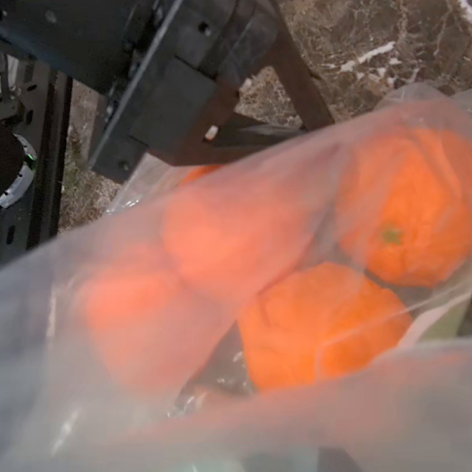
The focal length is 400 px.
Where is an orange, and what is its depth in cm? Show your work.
Location: (323, 321)
Endpoints: (244, 347), (399, 298)
Size in the image = √((399 − 244)² + (347 − 298)²) = 163 px
Physical size ≈ 6.7 cm
Distance = focal length × physical size / size in the image = 400 × 6.7 / 163 = 16.4 cm
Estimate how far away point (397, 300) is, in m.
0.17
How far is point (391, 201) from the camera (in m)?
0.17
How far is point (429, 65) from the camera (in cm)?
25.9
